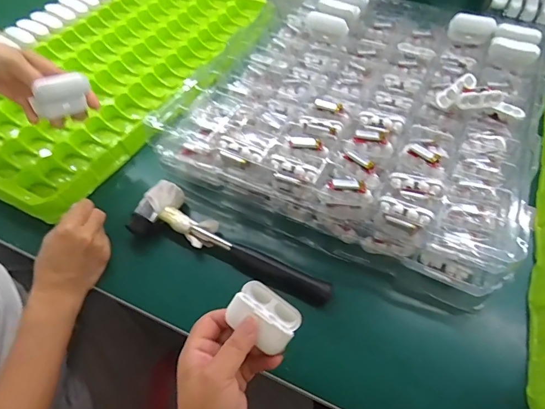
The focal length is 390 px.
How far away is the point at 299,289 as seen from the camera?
18.01 inches

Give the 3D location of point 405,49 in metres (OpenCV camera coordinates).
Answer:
(0.217, -0.251, 0.619)

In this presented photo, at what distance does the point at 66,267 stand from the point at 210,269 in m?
0.161

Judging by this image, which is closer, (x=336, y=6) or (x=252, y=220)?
(x=252, y=220)

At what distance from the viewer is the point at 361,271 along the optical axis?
1.529ft

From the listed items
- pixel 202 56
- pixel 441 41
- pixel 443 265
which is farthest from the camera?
pixel 202 56

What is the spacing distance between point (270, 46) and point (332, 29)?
0.106 meters

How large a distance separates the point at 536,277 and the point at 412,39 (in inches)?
16.74

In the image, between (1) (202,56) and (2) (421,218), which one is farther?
(1) (202,56)

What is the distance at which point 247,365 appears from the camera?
0.391 m

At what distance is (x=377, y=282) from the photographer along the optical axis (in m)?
0.459

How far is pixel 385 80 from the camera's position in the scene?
1.957 feet

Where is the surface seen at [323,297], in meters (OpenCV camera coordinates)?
(0.061, 0.110, 0.451)

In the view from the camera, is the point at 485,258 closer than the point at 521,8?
Yes

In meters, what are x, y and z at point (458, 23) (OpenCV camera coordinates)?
(0.289, -0.280, 0.585)

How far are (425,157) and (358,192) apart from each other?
100 millimetres

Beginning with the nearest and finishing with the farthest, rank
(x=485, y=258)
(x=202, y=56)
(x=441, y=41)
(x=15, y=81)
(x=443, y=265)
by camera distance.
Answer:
(x=485, y=258), (x=443, y=265), (x=15, y=81), (x=441, y=41), (x=202, y=56)

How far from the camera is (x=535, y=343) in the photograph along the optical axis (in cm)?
39.7

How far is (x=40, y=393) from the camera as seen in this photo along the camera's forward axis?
41.6 centimetres

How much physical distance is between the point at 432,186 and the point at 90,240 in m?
0.404

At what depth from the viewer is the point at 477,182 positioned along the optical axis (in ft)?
1.540

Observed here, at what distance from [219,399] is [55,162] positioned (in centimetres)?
43.3

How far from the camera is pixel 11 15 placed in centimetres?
100.0
